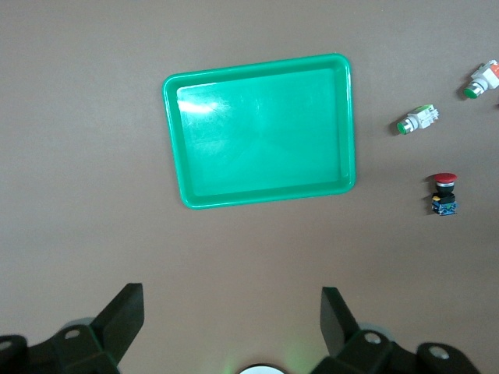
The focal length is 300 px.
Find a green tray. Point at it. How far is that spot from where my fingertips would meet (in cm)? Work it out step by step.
Where the fingertips would meet: pixel (233, 304), depth ≈ 16.4 cm
Green tray: pixel (257, 68), depth ≈ 53.1 cm
Ahead = object depth - fingertip depth = 53.1 - 16.4 = 36.7 cm
Right of the fingertips ≈ 2.0 cm
Down from the fingertips ≈ -27.8 cm
Straight-line distance = √(ahead² + right² + down²) = √(36.7² + 2.0² + (-27.8)²) = 46.1 cm
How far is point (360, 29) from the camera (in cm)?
53.4
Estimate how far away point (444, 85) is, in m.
0.556
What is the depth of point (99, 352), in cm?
9.3
